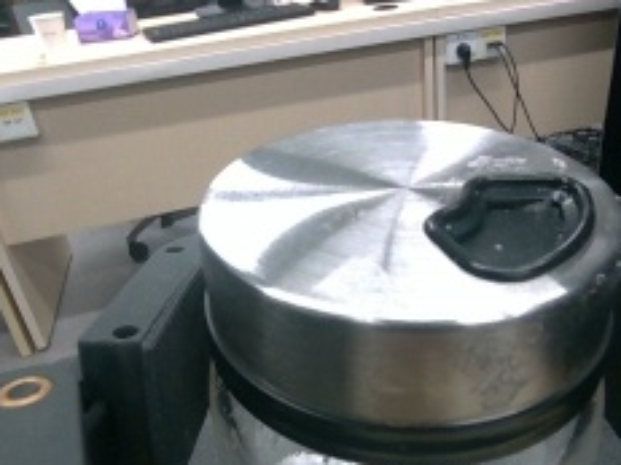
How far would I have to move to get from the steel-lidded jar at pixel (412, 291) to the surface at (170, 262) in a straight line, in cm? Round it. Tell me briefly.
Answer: About 4 cm apart.
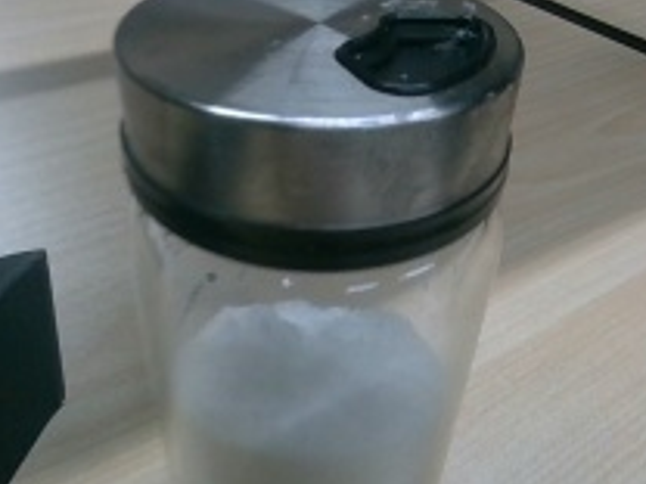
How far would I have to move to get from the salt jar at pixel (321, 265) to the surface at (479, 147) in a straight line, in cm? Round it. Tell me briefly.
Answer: About 3 cm apart.
